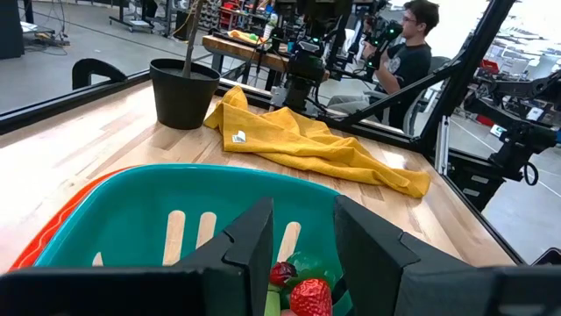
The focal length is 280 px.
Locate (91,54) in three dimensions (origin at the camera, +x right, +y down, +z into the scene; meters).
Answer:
(-2.417, -1.338, 3.562)

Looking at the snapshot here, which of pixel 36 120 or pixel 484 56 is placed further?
pixel 484 56

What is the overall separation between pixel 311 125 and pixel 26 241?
55.3cm

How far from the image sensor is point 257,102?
0.742m

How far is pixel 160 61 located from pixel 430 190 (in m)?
0.572

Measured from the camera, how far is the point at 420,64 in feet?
6.034

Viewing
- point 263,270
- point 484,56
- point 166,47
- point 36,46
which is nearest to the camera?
point 263,270

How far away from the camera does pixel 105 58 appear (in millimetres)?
3602

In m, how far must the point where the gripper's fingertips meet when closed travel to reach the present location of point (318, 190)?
0.150

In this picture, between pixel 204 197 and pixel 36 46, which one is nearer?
pixel 204 197

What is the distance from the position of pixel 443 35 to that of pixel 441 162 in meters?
3.978

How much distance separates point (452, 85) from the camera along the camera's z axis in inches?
26.78

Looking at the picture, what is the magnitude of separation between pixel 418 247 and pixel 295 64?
66.8 cm

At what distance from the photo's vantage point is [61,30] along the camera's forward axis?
3.958 m

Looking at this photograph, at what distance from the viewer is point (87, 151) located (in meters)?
0.377

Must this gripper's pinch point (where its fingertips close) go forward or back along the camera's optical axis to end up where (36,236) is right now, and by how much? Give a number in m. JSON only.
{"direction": "forward", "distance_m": 0.050}

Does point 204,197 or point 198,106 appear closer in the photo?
point 204,197

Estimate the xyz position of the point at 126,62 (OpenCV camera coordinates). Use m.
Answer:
(-2.017, -1.265, 3.650)

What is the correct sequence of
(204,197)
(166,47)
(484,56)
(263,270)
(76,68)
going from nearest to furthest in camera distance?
(263,270), (204,197), (76,68), (484,56), (166,47)

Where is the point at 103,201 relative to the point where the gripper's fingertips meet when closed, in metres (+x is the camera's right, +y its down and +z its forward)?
(-0.134, 0.009, 0.086)

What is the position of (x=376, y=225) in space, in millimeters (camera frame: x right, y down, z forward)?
(26, 18, 79)

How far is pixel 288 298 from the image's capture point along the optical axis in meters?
0.226

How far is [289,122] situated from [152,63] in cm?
29.2

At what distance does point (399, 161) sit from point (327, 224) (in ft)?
1.505

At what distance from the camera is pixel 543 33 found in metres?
4.200

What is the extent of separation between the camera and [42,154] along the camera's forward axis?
34.6 centimetres

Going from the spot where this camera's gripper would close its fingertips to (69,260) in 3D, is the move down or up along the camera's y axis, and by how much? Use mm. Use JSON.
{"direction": "down", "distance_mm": 39}
